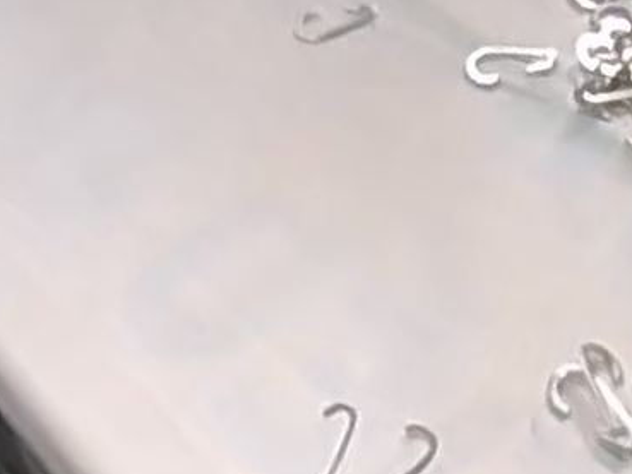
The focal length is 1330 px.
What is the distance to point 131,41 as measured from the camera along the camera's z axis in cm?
61.7

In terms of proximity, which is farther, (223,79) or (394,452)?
(223,79)

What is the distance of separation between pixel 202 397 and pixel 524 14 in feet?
0.72

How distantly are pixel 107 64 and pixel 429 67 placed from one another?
0.499 ft

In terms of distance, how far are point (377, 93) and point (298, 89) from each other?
0.120ft

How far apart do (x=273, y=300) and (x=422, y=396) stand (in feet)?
0.24

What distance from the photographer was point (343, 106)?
22.11 inches

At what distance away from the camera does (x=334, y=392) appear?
47.0cm

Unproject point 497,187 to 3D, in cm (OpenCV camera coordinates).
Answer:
(7.1, -2.0, 52.0)

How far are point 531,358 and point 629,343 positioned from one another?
0.114 feet

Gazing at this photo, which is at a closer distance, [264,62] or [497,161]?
[497,161]

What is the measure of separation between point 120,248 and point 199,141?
0.06 meters

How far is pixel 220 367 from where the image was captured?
48.3 centimetres

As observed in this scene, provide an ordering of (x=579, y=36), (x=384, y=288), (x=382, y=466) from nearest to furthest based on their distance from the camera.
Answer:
(x=382, y=466) → (x=384, y=288) → (x=579, y=36)

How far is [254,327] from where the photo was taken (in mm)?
494

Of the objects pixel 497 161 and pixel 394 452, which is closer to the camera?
pixel 394 452

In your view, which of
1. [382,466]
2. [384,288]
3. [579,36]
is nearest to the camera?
[382,466]

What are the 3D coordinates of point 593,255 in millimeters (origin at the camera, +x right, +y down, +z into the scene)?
(103, 7, 493)

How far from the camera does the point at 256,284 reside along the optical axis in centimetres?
50.9

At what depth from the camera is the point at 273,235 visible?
0.53 m

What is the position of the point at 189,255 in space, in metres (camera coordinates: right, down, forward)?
(-0.049, 0.007, 0.525)

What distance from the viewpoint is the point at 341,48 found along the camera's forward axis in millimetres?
578

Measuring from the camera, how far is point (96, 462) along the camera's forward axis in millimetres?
460
